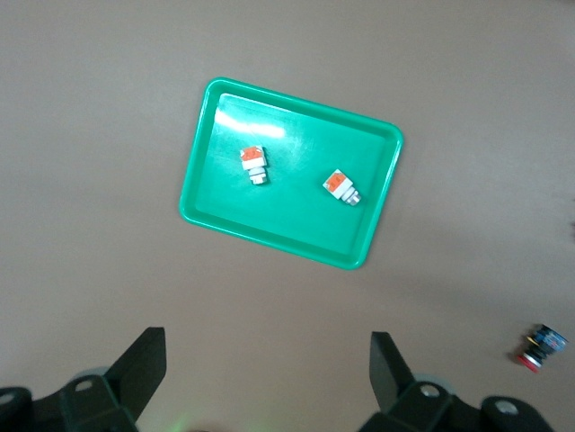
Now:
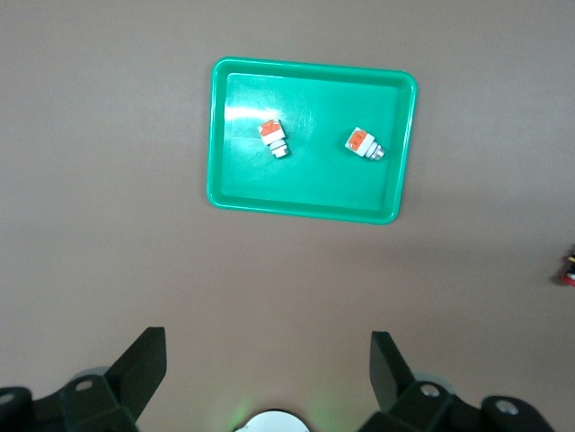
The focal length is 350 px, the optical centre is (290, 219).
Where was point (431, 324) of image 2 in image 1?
hidden
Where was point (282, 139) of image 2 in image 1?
[262, 167]
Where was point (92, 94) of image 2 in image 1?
[85, 88]
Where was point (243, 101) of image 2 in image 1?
[231, 122]
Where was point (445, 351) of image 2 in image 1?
hidden
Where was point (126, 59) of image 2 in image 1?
[125, 61]
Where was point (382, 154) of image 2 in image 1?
[358, 200]
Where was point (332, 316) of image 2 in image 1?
[283, 350]
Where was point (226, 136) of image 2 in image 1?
[209, 153]
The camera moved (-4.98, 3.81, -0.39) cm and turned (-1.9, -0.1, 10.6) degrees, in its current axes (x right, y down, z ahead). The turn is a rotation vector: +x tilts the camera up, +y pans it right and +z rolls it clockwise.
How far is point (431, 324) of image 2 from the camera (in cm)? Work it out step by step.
Match in image 1: hidden, so can't triangulate
Depth ≈ 66.9 cm
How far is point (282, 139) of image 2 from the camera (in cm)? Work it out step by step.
Match in image 1: (262, 167)
Lens distortion: small
Without the rotation = (262, 167) rotated by (1.9, 0.1, -10.6) degrees = (252, 161)
Parallax in x = 252 - 282 = -30 px
Pixels from centre = 252 - 290 = -38 px
Depth = (focal length * move right - pixels from centre * move ahead) / parallax = (350 * (-4.98) - (-38) * (-0.39)) / (-30) = (-1743 - 14.82) / (-30) = -1757.82 / (-30) = 58.6 cm
